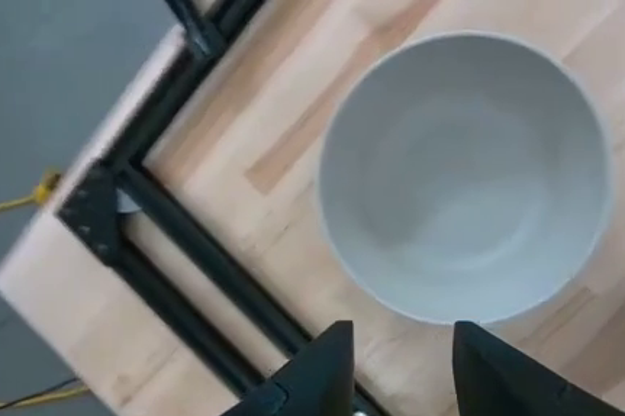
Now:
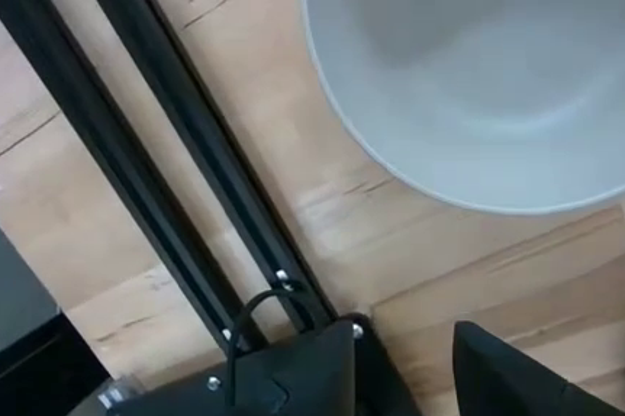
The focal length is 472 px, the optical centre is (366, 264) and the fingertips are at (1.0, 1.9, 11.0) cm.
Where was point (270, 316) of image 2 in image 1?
out of view
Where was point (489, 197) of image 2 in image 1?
[482, 314]
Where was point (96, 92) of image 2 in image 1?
[203, 323]
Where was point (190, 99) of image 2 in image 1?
[267, 310]
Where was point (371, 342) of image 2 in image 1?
out of view
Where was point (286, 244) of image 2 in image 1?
[357, 391]
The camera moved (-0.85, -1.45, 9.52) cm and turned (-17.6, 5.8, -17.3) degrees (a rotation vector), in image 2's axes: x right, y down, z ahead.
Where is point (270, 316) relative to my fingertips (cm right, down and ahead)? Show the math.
In image 1: out of view, so can't triangulate
Depth by eye ~ 30.5 cm
Right of the camera = (x - centre x) * depth / focal length = (270 - 366) * 30.5 / 472 = -6.2 cm
Down from the camera = (y - centre y) * depth / focal length = (316 - 264) * 30.5 / 472 = 3.4 cm
From the fingertips = (right, down, depth) - fingertips = (-6.2, 3.4, 30.5) - (1.0, 1.9, 11.0) = (-7.2, 1.5, 19.5) cm
If I closed now, would that point be between the fingertips? no
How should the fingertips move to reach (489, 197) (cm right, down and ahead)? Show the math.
In image 1: (482, 314)
Lens distortion: small
Without the rotation = (482, 314) rotated by (17.6, -5.8, 17.3) degrees = (435, 195)
Shift in x = 435 - 489 = -54 px
Pixels from centre = 435 - 366 = 69 px
Depth = (focal length * move right - pixels from centre * move ahead) / shift = (472 * (-0.85) - 69 * 9.52) / (-54) = (-401.2 - 656.88) / (-54) = -1058.08 / (-54) = 19.6 cm
Right of the camera = (x - centre x) * depth / focal length = (489 - 366) * 19.6 / 472 = 5.1 cm
Down from the camera = (y - centre y) * depth / focal length = (197 - 264) * 19.6 / 472 = -2.8 cm
From the fingertips = (right, down, depth) - fingertips = (5.1, -2.8, 19.6) - (1.0, 1.9, 11.0) = (4.1, -4.7, 8.6) cm
If I closed now, would that point be between the fingertips? no
